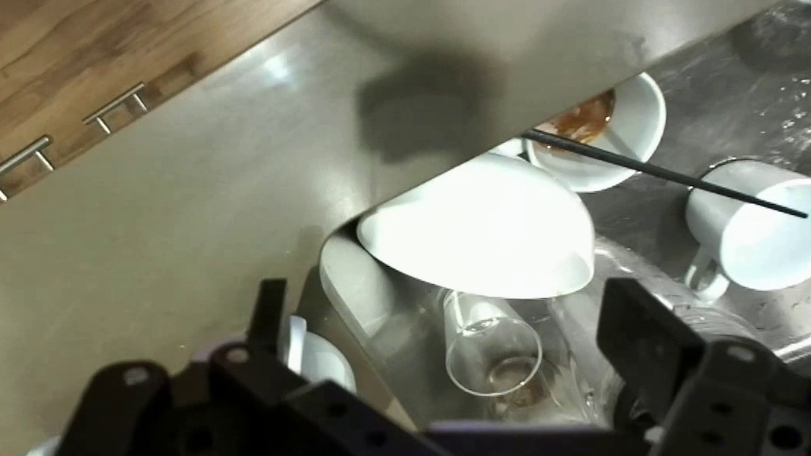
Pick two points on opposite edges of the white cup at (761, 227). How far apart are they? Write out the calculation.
True size ≈ 9.5 cm
Edges: (761, 162), (761, 290)
Apparent size = 290 - 162 = 128 px
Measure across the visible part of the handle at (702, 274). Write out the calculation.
True size ≈ 3.8 cm
Edges: (690, 263), (724, 293)
Apparent size = √((724 - 690)² + (293 - 263)²) = 45 px
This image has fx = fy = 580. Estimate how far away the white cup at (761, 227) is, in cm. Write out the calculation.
Depth = focal length · true size / apparent size = 580 · 9.5 / 128 = 43.0 cm
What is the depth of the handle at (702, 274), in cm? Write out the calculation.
Depth = focal length · true size / apparent size = 580 · 3.8 / 45 = 49.0 cm
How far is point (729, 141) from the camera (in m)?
0.452
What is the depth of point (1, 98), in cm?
122.1
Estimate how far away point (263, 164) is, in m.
0.275
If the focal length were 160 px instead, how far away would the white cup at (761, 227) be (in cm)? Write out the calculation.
Depth = focal length · true size / apparent size = 160 · 9.5 / 128 = 11.9 cm
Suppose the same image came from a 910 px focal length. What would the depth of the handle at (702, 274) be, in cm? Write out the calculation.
Depth = focal length · true size / apparent size = 910 · 3.8 / 45 = 76.8 cm
